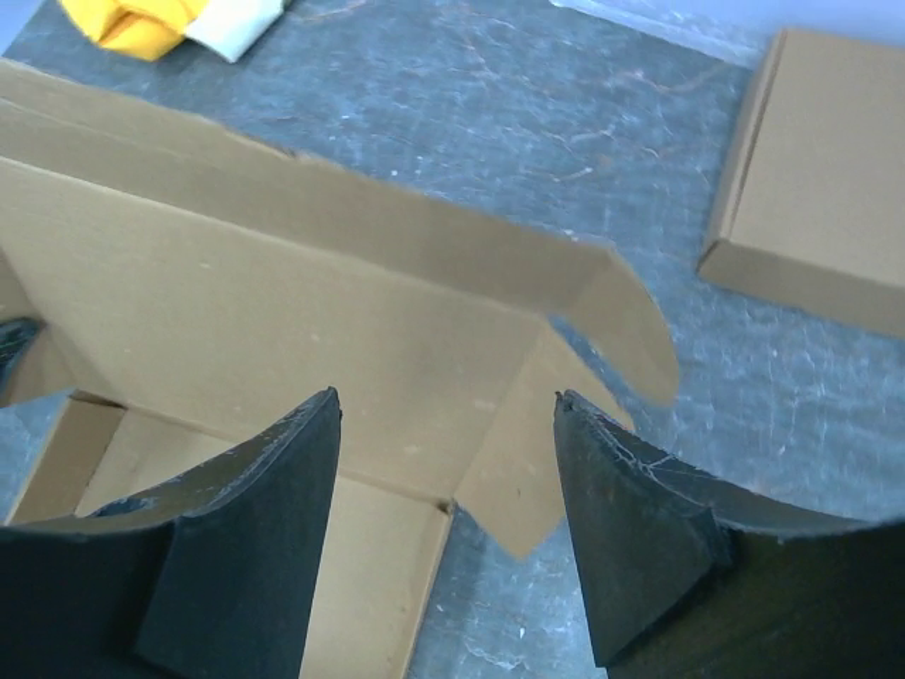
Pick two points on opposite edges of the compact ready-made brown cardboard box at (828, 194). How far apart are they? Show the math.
Real span: about 19.8 cm
Edges: (799, 308), (869, 41)
Span in the image = sqrt((869 - 799)^2 + (308 - 41)^2) = 276 px
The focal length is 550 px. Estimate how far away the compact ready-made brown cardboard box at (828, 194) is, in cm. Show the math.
Distance from the camera = focal length * real span / span in the image = 550 * 19.8 / 276 = 39.5 cm
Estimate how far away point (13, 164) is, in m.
0.211
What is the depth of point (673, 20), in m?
0.474
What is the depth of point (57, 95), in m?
0.179
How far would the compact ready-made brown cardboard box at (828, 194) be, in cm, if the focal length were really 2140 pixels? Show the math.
Distance from the camera = focal length * real span / span in the image = 2140 * 19.8 / 276 = 153.5 cm
